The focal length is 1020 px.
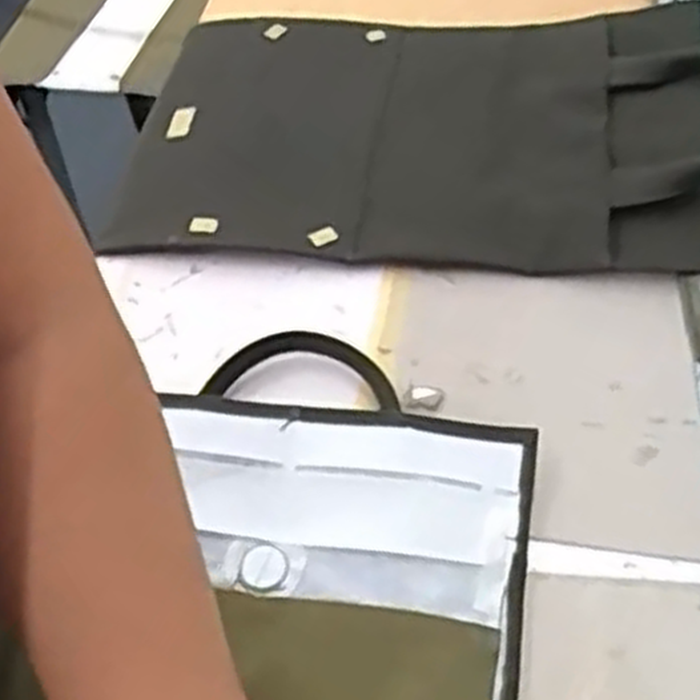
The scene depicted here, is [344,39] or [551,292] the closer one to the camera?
[551,292]

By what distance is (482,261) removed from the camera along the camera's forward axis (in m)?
0.572

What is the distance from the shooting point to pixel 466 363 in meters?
0.539

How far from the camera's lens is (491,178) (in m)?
0.603

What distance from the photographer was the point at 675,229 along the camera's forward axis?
55.9 cm

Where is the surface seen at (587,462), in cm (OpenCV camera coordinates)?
(11.5, 5.4, 49.8)

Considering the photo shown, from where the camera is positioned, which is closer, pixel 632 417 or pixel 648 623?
pixel 648 623

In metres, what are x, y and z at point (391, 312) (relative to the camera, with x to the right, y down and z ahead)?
(0.023, -0.022, 0.567)

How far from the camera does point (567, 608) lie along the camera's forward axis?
45.5cm

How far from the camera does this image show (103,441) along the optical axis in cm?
32.7

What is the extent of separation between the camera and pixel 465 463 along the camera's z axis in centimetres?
49.0

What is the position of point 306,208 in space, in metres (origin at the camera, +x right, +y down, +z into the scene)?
(-0.026, -0.085, 0.606)

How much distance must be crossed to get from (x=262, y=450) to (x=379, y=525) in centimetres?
7.1

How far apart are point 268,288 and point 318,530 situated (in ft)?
0.557

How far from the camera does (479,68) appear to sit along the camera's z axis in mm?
682

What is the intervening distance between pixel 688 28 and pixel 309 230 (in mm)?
298

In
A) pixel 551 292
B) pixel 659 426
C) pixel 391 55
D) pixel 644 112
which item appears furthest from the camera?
pixel 391 55

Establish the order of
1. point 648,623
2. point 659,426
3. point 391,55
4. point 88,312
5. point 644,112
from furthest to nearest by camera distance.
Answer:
point 391,55
point 644,112
point 659,426
point 648,623
point 88,312

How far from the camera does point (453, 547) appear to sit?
18.33 inches

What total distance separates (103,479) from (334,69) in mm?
452

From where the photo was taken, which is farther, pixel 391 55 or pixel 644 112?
pixel 391 55

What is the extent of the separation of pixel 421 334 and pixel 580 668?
0.192 meters

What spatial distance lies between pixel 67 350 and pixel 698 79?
1.556 ft
